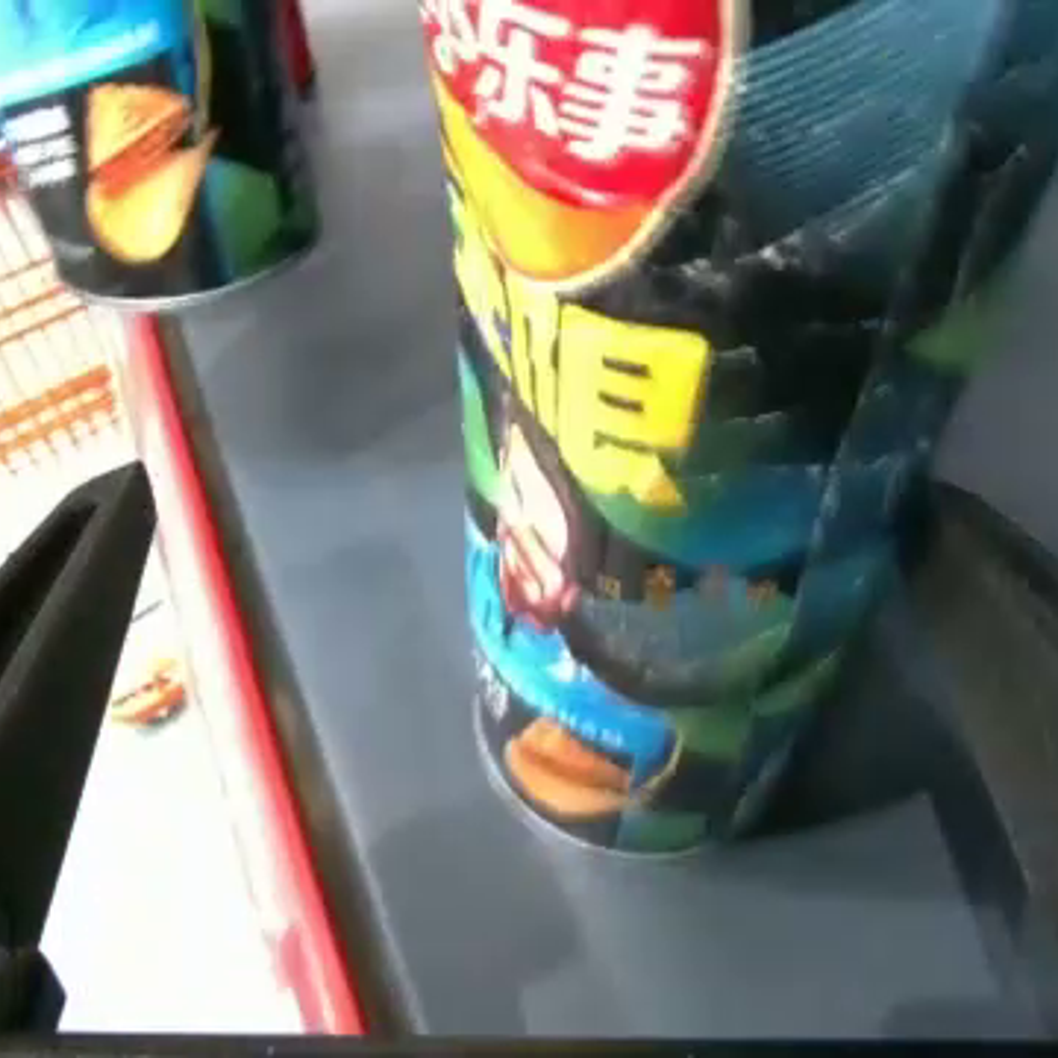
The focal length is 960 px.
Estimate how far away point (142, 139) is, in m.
0.197
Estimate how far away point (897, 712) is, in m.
0.217
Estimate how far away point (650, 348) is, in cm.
10.2
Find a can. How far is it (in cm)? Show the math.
Position in the image: (142, 86)
Edges: (15, 163), (297, 119)
Apparent size = sqrt((297 - 15)^2 + (163 - 119)^2) = 285 px
True size: about 6.2 cm
Distance from the camera = focal length * true size / apparent size = 960 * 6.2 / 285 = 20.9 cm
